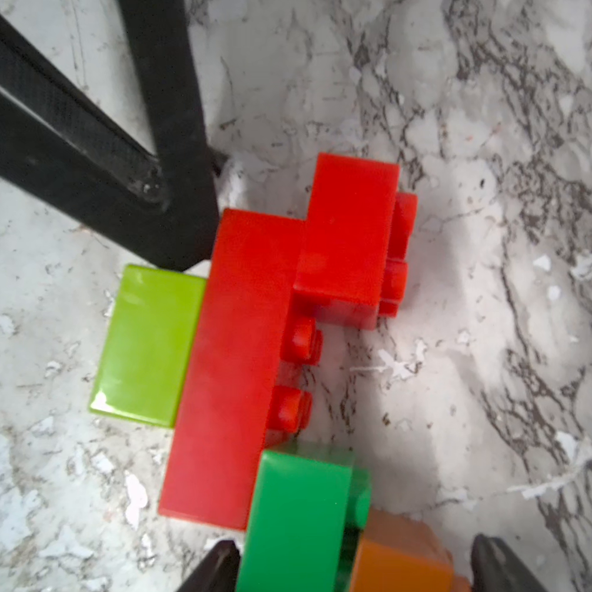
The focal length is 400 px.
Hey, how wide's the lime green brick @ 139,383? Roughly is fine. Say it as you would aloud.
two centimetres
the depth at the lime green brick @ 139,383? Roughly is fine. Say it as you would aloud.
nine centimetres
